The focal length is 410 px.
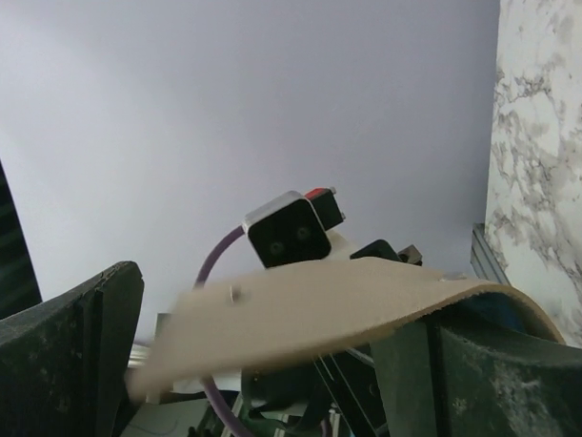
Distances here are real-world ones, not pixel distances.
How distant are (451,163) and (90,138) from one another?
629mm

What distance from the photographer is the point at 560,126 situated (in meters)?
0.356

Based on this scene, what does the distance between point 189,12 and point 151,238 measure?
41.5 centimetres

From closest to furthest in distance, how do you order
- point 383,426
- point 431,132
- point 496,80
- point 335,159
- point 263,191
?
point 383,426 < point 496,80 < point 431,132 < point 335,159 < point 263,191

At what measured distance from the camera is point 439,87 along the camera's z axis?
608mm

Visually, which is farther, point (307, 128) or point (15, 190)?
point (15, 190)

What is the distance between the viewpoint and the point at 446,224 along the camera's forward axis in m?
0.681

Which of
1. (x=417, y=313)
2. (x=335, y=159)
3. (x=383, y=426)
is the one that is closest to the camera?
(x=417, y=313)

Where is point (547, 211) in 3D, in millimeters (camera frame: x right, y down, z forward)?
(232, -7, 388)

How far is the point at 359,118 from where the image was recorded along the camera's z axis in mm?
645

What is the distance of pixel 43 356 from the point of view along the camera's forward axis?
0.264 ft

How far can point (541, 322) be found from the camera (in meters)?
0.097

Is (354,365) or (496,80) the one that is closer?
(354,365)

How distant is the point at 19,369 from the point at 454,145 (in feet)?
2.124

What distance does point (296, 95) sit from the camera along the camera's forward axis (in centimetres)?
64.9

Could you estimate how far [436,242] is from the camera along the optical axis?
69.5 cm

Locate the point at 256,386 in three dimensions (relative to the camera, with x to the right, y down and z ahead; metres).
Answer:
(-0.023, 0.114, 0.278)

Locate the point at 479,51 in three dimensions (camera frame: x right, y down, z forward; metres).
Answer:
(0.258, -0.230, 0.581)

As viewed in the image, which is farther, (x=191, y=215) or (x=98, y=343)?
(x=191, y=215)

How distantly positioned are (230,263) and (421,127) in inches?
16.20

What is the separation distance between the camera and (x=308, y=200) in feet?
0.785

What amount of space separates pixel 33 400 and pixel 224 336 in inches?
1.53

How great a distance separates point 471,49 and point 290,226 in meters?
0.485
